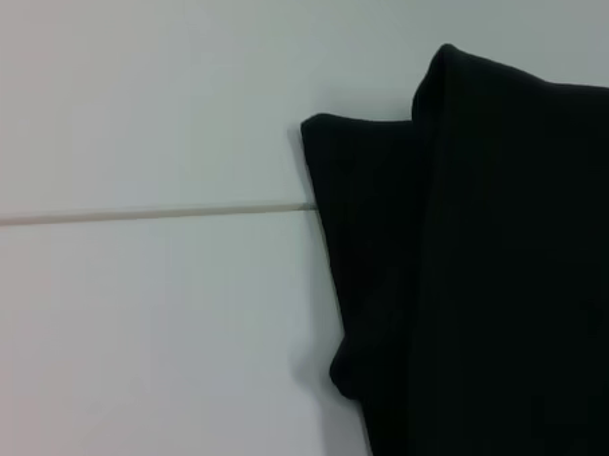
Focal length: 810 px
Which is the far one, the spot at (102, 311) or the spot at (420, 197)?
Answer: the spot at (420, 197)
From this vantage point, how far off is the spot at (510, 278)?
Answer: ~27.1 centimeters
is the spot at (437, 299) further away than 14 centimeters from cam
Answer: yep
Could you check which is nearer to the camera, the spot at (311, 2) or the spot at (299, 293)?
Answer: the spot at (299, 293)
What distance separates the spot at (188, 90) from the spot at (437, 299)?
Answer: ~14.1 centimeters
